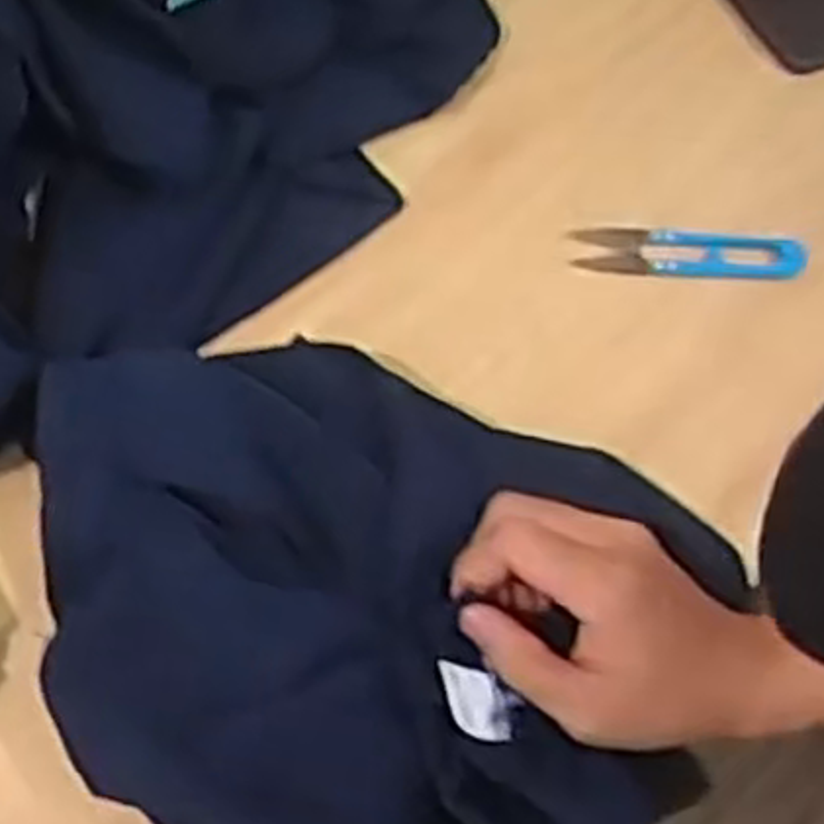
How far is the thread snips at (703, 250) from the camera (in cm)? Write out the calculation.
Opposite edges: (575, 247), (808, 262)
True size ≈ 12.5 cm
Size in pixels = √((808 − 575)² + (262 − 247)²) = 233 px
Focal length ≈ 1330 px
Depth = focal length × true size / size in pixels = 1330 × 12.5 / 233 = 71.4 cm
